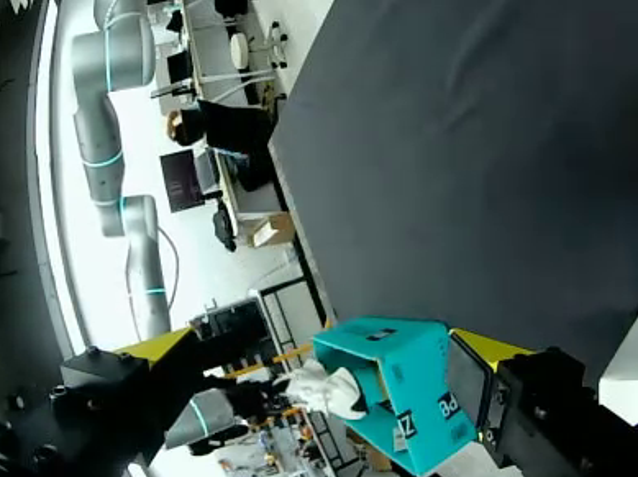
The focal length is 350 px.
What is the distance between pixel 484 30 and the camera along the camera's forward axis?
1.106 feet

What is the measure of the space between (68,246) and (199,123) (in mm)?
1992

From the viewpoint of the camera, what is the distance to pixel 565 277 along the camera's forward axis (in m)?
0.351

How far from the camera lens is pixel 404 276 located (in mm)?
698

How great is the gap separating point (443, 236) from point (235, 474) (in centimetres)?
369.4

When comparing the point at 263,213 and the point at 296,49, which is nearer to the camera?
the point at 296,49

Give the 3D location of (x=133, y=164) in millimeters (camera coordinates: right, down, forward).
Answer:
(-1941, -730, 3189)

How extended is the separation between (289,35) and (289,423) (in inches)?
134.28

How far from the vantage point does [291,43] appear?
2572mm

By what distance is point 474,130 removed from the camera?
16.51 inches

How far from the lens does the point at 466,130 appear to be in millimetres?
433

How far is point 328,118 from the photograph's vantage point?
78.6 centimetres

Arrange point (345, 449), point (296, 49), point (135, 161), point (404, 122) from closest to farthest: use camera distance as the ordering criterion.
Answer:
point (404, 122) < point (296, 49) < point (135, 161) < point (345, 449)

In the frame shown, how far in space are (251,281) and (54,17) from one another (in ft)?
13.685

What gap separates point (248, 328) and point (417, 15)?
2.741 m

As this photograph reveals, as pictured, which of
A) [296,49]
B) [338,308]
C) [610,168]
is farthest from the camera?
[296,49]

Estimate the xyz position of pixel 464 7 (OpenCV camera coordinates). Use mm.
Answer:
(191, -295, 346)

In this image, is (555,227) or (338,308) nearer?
(555,227)

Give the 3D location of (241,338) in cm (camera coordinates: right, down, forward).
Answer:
(-60.6, 79.9, 262.2)

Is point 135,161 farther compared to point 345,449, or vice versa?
point 345,449

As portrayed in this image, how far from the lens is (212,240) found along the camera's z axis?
335.3 centimetres

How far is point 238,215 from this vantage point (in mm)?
2876

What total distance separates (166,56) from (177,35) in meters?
0.326
